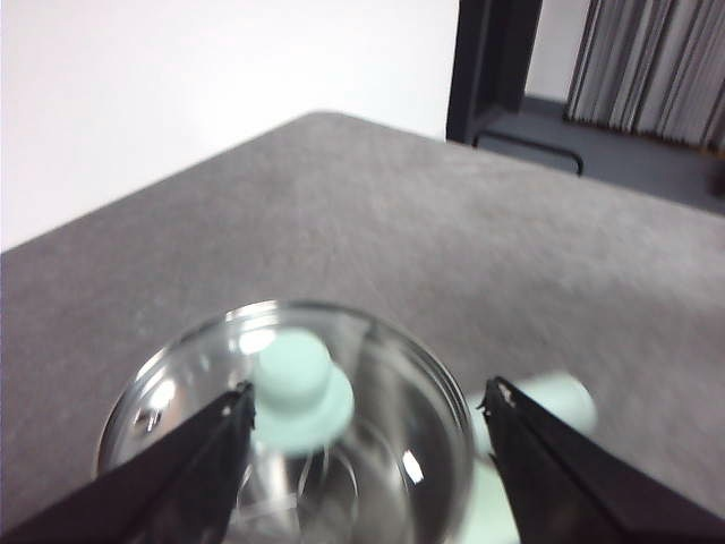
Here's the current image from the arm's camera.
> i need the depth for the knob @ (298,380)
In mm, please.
204
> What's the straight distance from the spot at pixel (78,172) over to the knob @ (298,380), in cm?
53.4
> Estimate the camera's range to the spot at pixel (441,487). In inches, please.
9.8
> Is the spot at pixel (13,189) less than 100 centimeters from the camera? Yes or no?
yes
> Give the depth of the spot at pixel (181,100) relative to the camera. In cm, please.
69.6
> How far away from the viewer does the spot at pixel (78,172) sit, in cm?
60.6
